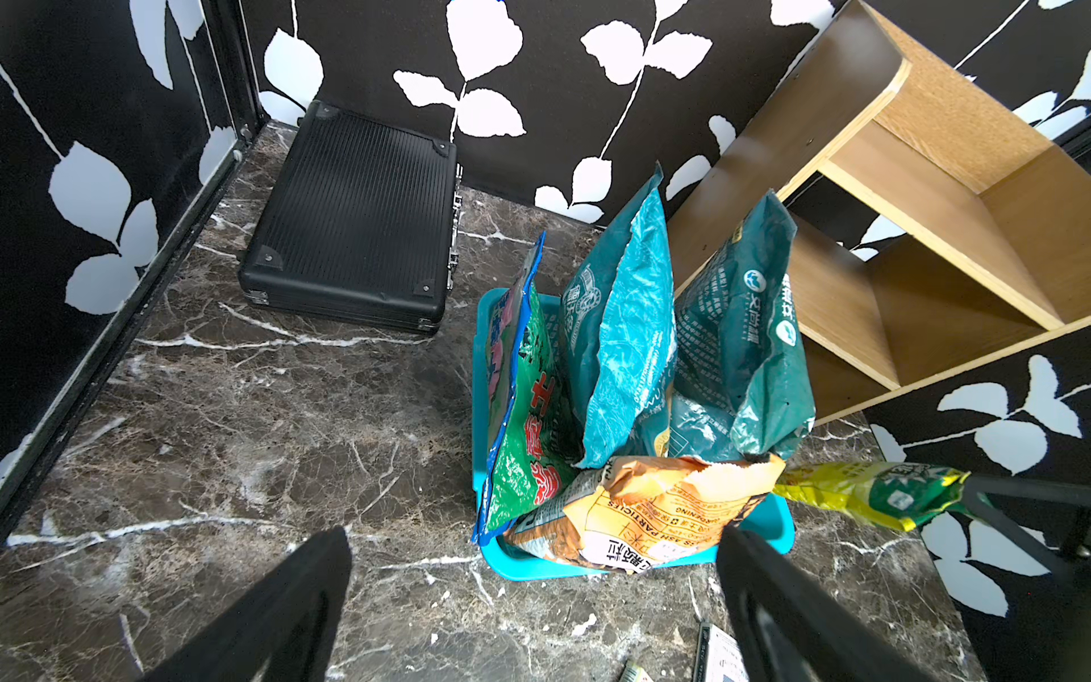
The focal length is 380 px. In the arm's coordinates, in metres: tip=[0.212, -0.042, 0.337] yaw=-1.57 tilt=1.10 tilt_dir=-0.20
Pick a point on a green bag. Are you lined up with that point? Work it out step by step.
Green bag: pixel (744, 401)
Where the gripper would land if lowered straight down: (406, 592)
Gap right in the image ≈ 0.172 m
Gap up in the image ≈ 0.094 m
Image right, in the arm's axes = (cos(yaw), sin(yaw)) = (cos(-1.57), sin(-1.57)) = (0.001, -1.000)
Image up, in the arm's axes = (-sin(yaw), cos(yaw)) = (1.000, 0.001)
Move = gap right * image right + gap up * image up = 0.172 * (0.001, -1.000) + 0.094 * (1.000, 0.001) = (0.094, -0.172) m
New position = tip + move = (0.212, -0.042) + (0.094, -0.172) = (0.306, -0.214) m
Length of the move = sqrt(0.094^2 + (-0.172)^2) = 0.196 m
Lined up (within 0.02 m)? 0.196 >= 0.02, so no
